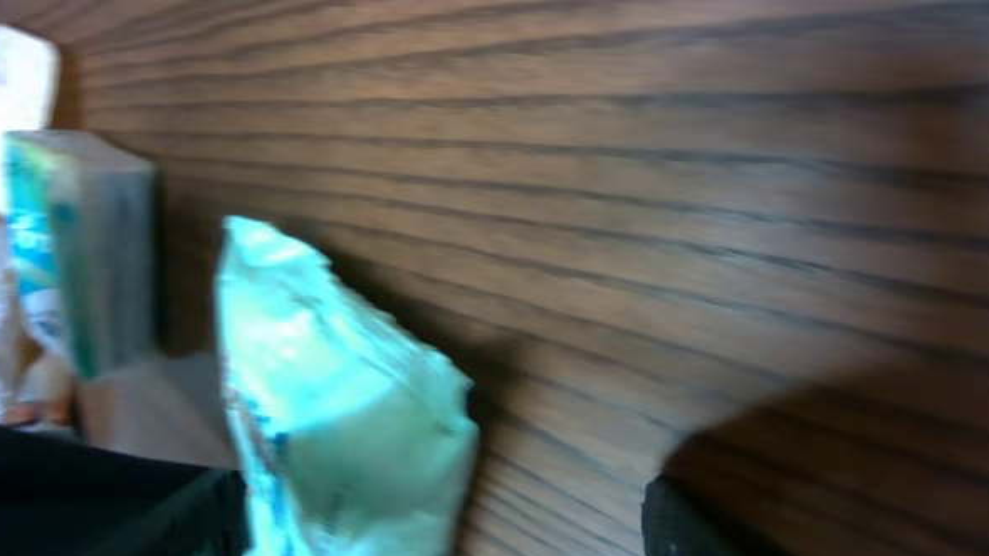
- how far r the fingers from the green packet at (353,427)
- Approx. 25 millimeters.
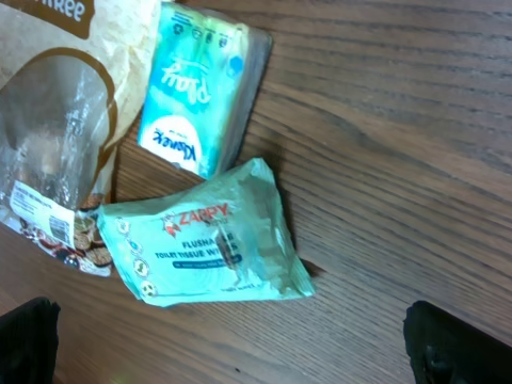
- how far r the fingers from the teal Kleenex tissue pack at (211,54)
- Approx. 115 millimeters.
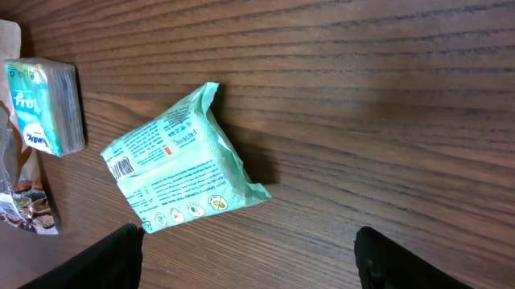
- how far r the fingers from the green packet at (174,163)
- Approx. 89 millimeters.
